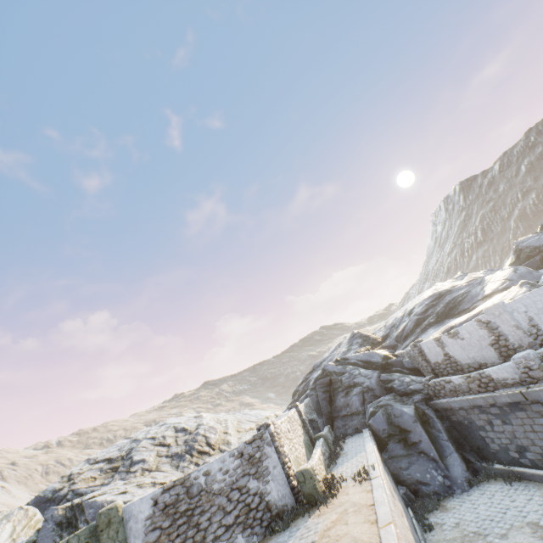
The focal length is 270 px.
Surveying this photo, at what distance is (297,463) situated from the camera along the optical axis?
40.7ft

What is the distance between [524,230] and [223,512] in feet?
335

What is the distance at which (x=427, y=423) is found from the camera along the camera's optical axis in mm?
15148

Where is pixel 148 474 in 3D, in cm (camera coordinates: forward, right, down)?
(1459, -663, 1092)

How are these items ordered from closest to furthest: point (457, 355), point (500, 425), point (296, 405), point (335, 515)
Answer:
point (335, 515) < point (500, 425) < point (457, 355) < point (296, 405)

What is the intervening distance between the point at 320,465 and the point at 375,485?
4218mm

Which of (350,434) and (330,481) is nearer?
(330,481)

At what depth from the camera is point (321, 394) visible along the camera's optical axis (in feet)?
67.2

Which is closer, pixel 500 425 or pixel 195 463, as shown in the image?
pixel 500 425

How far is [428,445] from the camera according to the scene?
14.3m

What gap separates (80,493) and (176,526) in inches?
345

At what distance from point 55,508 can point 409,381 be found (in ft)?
62.7

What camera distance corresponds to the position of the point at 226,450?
53.6 feet

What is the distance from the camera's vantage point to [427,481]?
1348cm

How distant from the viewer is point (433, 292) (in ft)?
97.6

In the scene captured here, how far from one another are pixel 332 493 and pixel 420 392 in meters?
9.15

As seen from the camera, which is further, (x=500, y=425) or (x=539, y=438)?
(x=500, y=425)

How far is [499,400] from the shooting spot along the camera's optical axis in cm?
1178

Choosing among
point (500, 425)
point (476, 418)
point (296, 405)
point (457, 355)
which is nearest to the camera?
point (500, 425)

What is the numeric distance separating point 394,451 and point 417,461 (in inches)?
42.0

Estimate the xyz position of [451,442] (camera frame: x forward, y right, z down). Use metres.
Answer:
(14.17, 9.41, 8.92)

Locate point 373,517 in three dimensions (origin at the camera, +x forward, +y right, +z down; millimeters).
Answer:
(7430, 2798, 6745)

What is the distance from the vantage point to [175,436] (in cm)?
1861
